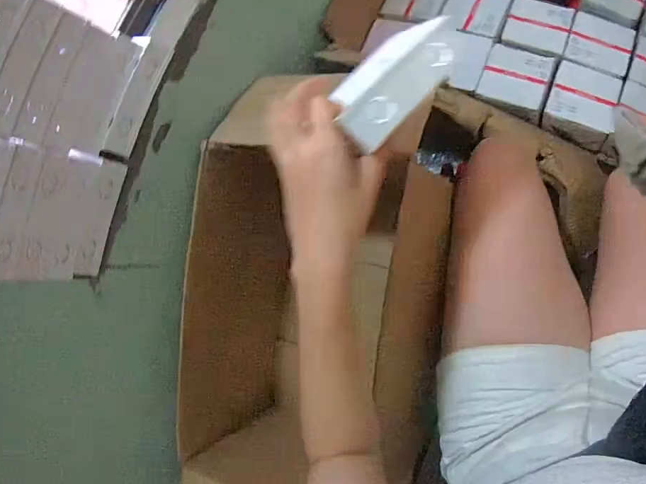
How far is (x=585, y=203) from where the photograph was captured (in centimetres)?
56.9

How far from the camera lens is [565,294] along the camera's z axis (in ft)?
1.495

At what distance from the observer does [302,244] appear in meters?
0.346

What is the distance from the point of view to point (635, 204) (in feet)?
1.494

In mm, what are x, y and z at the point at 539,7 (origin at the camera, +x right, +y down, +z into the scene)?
(370, -468, 677)

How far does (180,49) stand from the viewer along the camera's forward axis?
49.1 centimetres

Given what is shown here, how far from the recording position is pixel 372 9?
75.6 centimetres

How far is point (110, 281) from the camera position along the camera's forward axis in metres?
0.523

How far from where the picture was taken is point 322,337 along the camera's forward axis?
34.4cm

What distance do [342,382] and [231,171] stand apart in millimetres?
366

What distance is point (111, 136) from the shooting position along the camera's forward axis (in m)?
0.448

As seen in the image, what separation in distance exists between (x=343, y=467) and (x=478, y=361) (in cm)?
21.3

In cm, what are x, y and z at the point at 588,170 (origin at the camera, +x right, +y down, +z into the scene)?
(40.5, -12.6, 58.9)

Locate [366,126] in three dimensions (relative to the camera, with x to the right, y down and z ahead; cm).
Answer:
(3.1, -9.1, 33.4)
